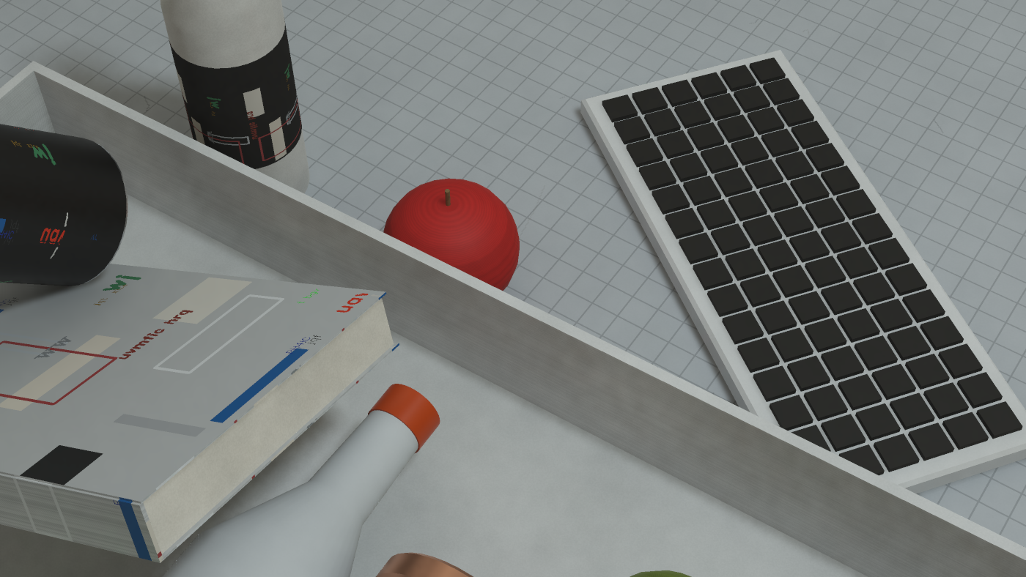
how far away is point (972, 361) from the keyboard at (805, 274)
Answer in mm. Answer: 97
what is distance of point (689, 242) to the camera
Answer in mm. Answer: 816
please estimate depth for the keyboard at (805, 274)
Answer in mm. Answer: 802
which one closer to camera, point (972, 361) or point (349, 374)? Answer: point (349, 374)
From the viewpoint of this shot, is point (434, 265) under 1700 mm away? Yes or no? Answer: yes
